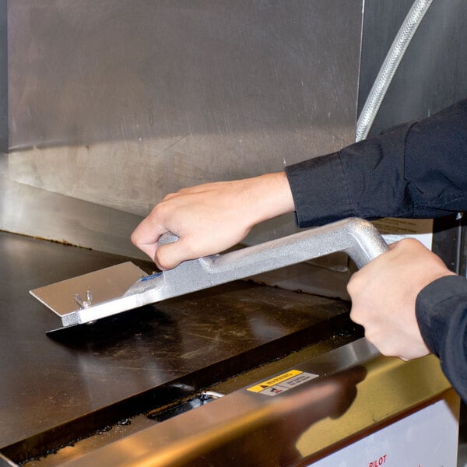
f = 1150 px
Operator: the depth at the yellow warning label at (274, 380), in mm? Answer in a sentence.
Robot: The yellow warning label at (274, 380) sits 1060 millimetres from the camera.
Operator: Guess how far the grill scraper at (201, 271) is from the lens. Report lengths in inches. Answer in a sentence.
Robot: The grill scraper at (201, 271) is at a depth of 41.8 inches.
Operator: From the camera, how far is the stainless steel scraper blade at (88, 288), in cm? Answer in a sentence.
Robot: The distance from the camera to the stainless steel scraper blade at (88, 288) is 122.4 centimetres.
